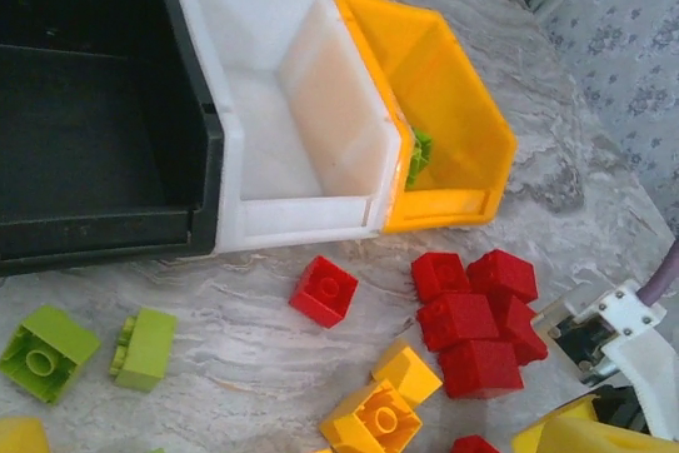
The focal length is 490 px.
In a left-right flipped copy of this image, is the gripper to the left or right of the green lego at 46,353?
Left

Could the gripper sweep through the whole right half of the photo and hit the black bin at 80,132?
No

